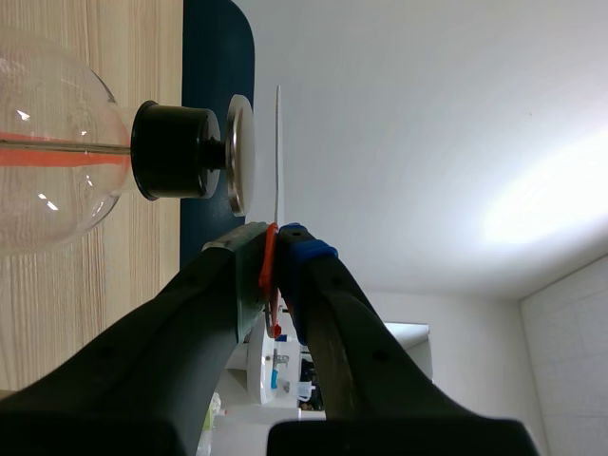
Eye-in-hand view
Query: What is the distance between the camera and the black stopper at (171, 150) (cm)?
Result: Approximately 13.4 cm.
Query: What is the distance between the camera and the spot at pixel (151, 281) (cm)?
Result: Approximately 43.7 cm.
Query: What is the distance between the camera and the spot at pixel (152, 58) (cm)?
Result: Approximately 40.1 cm.
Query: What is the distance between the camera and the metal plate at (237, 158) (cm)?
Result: Approximately 13.4 cm.
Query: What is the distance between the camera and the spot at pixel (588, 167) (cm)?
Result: Approximately 130.2 cm.
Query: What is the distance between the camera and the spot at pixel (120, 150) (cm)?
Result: Approximately 13.4 cm.
